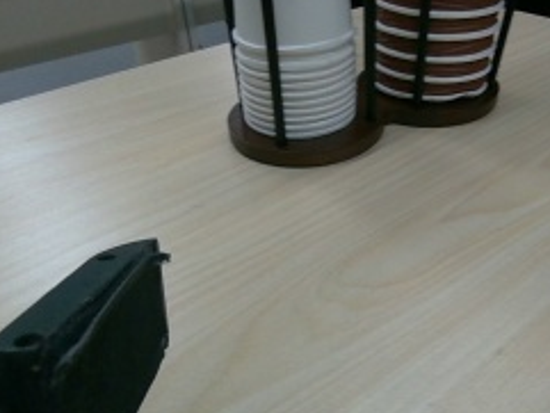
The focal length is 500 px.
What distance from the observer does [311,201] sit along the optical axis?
27.8 centimetres

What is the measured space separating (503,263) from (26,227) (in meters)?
0.25

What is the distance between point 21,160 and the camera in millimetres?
346

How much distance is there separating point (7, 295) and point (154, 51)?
158.0cm

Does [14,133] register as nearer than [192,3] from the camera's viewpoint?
Yes

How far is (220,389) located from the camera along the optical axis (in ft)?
0.61

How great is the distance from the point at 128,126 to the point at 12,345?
327 mm

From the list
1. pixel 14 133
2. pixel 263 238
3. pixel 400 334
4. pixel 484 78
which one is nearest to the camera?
pixel 400 334

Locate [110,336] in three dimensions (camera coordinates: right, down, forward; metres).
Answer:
(-0.024, 0.020, 0.077)

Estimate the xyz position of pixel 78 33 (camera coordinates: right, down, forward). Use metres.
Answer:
(-0.559, -0.500, 1.520)

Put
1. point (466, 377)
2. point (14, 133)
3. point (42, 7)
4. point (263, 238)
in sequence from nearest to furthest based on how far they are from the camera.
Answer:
point (466, 377)
point (263, 238)
point (14, 133)
point (42, 7)

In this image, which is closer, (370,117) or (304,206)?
(304,206)

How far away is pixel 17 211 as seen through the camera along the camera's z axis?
29.7 centimetres

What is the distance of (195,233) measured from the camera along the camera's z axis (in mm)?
264

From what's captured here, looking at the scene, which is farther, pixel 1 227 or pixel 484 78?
pixel 484 78

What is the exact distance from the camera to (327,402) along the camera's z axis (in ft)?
0.58

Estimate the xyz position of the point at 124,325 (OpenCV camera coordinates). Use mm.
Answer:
(-23, 19, 81)

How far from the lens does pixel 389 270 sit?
0.23 meters

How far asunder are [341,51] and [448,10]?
2.87 inches

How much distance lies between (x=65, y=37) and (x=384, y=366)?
156.7cm

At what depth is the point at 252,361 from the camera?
19.5 cm

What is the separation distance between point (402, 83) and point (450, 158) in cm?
6.7

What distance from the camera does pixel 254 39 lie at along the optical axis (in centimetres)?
29.0
